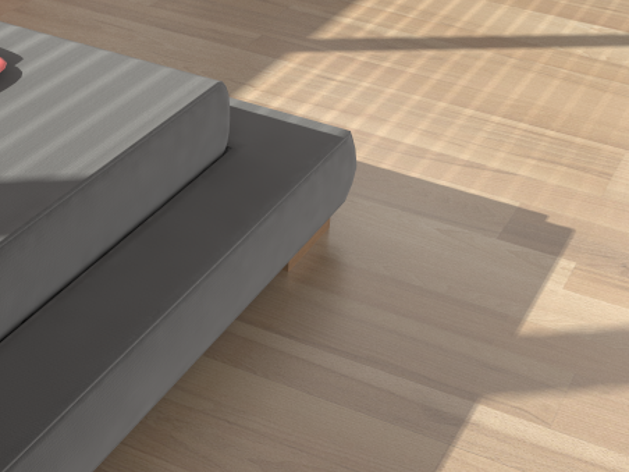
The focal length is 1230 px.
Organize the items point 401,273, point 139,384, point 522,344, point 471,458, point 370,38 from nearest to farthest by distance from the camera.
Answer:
point 139,384 < point 471,458 < point 522,344 < point 401,273 < point 370,38

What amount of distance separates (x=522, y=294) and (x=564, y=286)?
0.26 feet

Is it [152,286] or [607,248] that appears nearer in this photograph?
[152,286]

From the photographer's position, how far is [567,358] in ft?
6.19

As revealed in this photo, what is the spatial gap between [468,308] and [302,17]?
47.2 inches

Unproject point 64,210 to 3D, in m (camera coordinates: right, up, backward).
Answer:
(-0.32, 0.03, -1.60)

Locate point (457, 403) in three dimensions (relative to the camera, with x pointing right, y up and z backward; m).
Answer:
(0.20, -0.24, -1.78)

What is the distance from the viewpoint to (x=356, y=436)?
1710mm

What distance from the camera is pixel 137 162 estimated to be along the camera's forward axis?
1729 millimetres

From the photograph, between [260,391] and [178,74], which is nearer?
[260,391]

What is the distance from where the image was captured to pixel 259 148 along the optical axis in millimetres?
1992

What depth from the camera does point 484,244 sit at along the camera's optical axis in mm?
2142

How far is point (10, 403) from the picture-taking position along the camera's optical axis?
56.7 inches

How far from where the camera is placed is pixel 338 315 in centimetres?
194

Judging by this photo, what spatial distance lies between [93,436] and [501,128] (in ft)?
4.24

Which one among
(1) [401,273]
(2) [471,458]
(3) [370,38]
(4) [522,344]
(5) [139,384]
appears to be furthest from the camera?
(3) [370,38]

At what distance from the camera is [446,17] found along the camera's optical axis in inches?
119

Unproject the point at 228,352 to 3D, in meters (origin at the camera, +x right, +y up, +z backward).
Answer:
(-0.13, -0.17, -1.84)

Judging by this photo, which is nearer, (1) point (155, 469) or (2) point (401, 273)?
(1) point (155, 469)

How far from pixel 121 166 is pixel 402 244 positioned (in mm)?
607

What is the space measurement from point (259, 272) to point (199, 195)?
15cm

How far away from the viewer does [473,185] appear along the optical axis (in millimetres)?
2313

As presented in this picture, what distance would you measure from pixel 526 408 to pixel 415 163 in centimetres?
71
